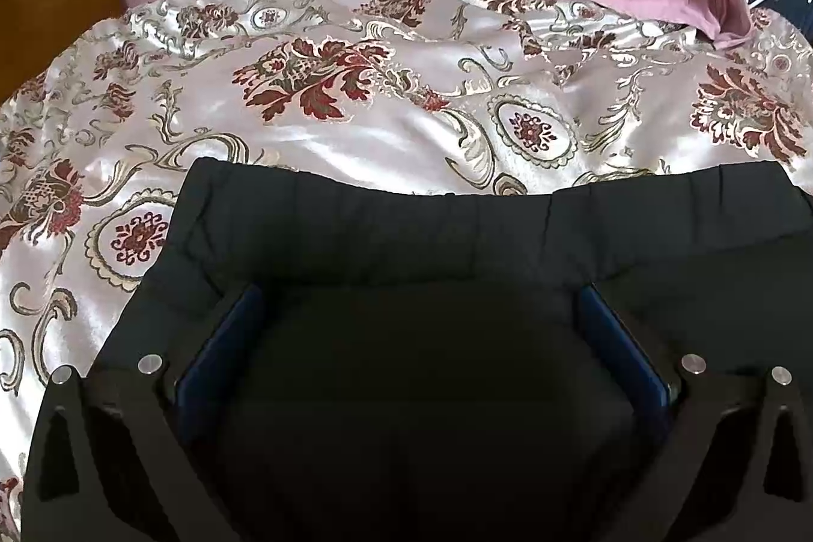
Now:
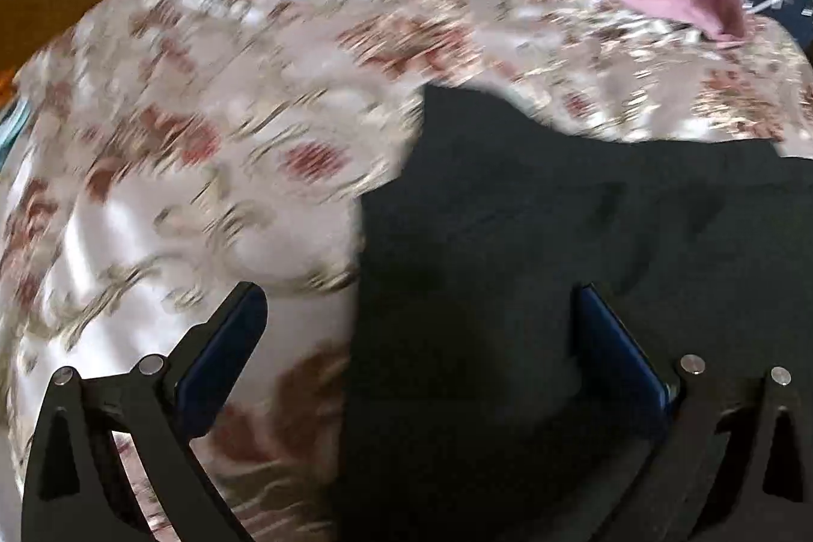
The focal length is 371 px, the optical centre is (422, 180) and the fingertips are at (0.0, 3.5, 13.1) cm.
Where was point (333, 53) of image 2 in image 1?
[228, 91]
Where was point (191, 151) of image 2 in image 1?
[60, 217]
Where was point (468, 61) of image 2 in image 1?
[367, 90]
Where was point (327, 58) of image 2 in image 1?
[221, 98]
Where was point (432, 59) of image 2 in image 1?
[325, 91]
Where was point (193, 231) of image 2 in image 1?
[30, 310]
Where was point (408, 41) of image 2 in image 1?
[307, 70]
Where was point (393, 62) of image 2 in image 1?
[280, 99]
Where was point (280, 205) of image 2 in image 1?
[91, 292]
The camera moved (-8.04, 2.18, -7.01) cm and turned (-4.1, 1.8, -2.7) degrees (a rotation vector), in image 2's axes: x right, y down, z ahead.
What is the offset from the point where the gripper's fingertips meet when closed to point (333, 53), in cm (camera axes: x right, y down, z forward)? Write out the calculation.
Match in image 1: (228, 91)
Lens distortion: too large to triangulate
Estimated depth ≈ 32.1 cm
Right of the camera ≈ -8.1 cm
Down from the camera ≈ -11.7 cm
From the fingertips = (right, down, depth) - fingertips = (-8.1, -11.7, 32.1) - (0.0, 3.5, 13.1) = (-8.1, -15.2, 19.0) cm
Would closing now pinch that exact spot? no
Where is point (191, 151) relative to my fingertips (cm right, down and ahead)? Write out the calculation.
Match in image 1: (60, 217)
Lens distortion: too large to triangulate
Estimated depth ≈ 21.1 cm
Right of the camera ≈ -15.3 cm
Down from the camera ≈ -1.9 cm
From the fingertips = (right, down, depth) - fingertips = (-15.3, -1.9, 21.1) - (0.0, 3.5, 13.1) = (-15.3, -5.4, 8.0) cm
Would closing now pinch that exact spot? no
